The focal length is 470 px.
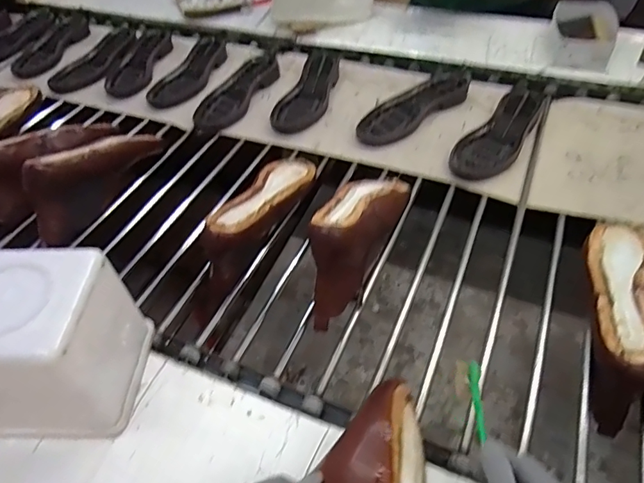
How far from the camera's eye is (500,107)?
908 mm

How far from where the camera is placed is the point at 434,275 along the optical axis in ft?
2.90

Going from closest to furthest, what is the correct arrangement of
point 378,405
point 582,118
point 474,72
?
point 378,405 < point 582,118 < point 474,72

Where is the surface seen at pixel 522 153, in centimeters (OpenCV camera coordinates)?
(35.9, -15.8, 85.2)

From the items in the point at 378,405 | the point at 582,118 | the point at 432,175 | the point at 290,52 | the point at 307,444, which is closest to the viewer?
the point at 378,405

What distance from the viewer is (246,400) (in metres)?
0.53

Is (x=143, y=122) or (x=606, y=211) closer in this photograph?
(x=606, y=211)

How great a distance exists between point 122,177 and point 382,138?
0.48 metres

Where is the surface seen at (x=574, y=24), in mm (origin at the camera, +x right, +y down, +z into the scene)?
(563, -486, 1064)

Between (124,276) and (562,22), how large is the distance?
1.06 meters

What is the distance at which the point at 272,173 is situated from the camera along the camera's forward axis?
759 millimetres

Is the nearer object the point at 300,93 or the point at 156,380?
the point at 156,380

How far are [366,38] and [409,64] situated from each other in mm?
131

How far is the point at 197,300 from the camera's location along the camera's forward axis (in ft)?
2.27

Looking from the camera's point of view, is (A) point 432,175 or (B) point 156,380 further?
(A) point 432,175

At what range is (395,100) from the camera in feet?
3.17

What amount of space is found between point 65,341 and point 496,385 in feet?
2.00

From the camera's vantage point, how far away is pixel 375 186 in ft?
2.35

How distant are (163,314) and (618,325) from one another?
57.4cm

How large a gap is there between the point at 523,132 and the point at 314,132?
15.33 inches

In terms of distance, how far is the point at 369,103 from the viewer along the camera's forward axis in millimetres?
975

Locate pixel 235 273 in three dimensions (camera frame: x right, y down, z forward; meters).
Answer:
(-0.132, 0.049, 0.712)

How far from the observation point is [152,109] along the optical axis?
3.390 feet
